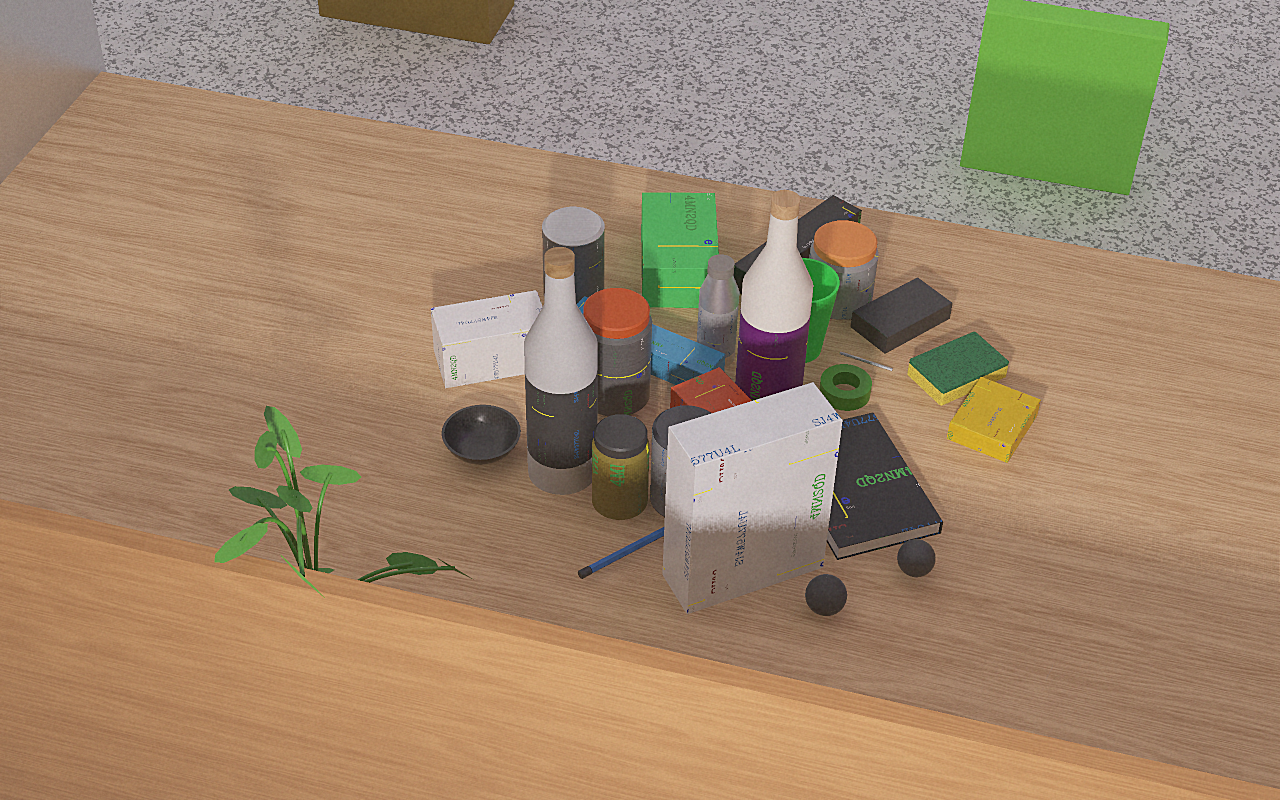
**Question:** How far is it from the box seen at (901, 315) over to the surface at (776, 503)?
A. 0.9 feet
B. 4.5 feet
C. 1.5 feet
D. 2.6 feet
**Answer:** C. 1.5 feet

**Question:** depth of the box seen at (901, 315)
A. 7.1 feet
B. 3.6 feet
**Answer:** A. 7.1 feet

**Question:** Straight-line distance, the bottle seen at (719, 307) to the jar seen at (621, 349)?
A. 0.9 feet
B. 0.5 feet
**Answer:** B. 0.5 feet

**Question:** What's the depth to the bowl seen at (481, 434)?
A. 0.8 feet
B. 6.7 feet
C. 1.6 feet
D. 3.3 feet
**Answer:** B. 6.7 feet

